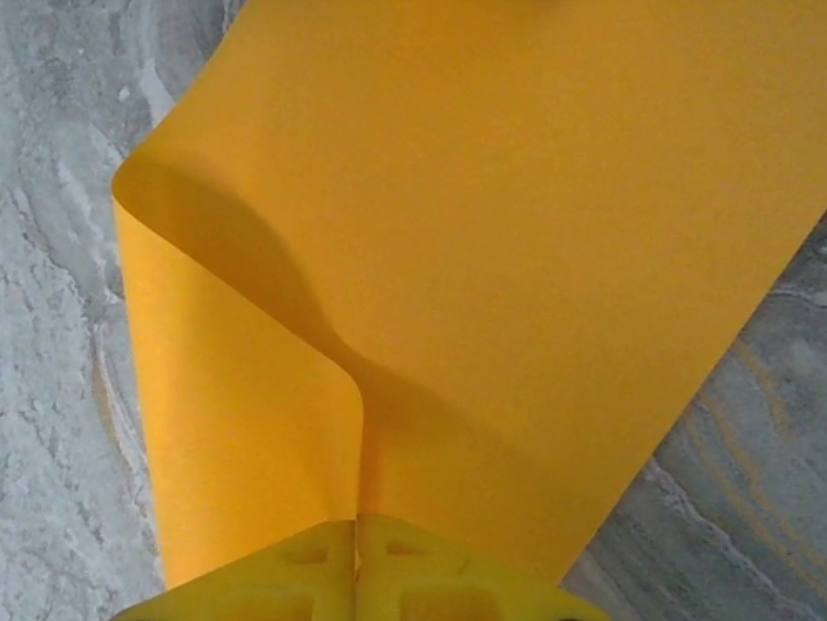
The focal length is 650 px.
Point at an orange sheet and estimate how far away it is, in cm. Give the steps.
Position in the image: (515, 205)
Opposite edges: (122, 247), (800, 241)
Span in pixels = sqrt((800 - 122)^2 + (247 - 241)^2) = 678 px
True span: about 10.3 cm
Distance = focal length * true span / span in pixels = 650 * 10.3 / 678 = 9.9 cm
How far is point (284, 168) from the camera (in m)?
0.10
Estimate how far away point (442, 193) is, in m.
0.10
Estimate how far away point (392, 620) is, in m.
0.06
